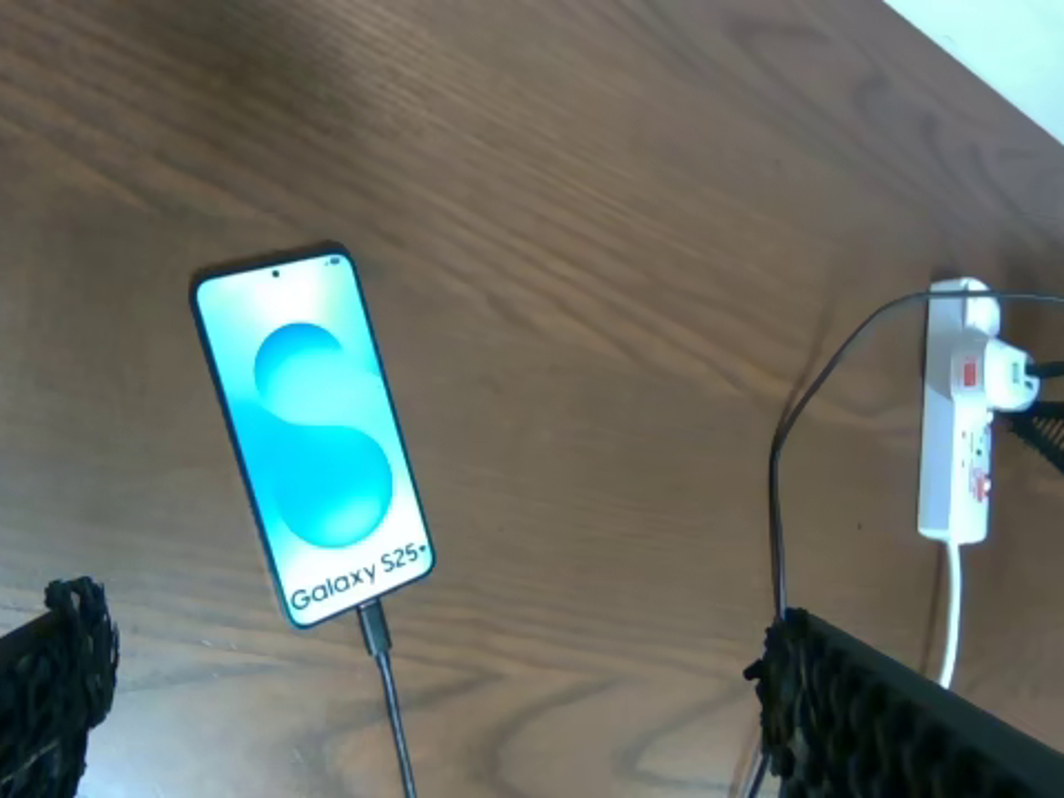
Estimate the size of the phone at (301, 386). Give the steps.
True size ≈ 15.8 cm
Opposite edges: (264, 256), (363, 601)
Size in pixels = √((363 − 264)² + (601 − 256)²) = 359 px
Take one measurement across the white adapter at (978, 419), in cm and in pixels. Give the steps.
True size ≈ 19.0 cm
Opposite edges: (972, 542), (986, 297)
Size in pixels = √((986 − 972)² + (542 − 297)²) = 245 px
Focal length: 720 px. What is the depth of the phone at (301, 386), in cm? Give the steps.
Distance from the camera = focal length × true size / size in pixels = 720 × 15.8 / 359 = 31.7 cm
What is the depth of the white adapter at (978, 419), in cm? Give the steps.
Distance from the camera = focal length × true size / size in pixels = 720 × 19.0 / 245 = 55.8 cm
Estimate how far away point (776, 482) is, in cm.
47.2
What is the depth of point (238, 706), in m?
0.304
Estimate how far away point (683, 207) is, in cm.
44.6
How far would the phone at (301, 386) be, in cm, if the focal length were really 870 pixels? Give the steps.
Distance from the camera = focal length × true size / size in pixels = 870 × 15.8 / 359 = 38.3 cm
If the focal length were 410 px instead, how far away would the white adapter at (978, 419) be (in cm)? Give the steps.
Distance from the camera = focal length × true size / size in pixels = 410 × 19.0 / 245 = 31.8 cm
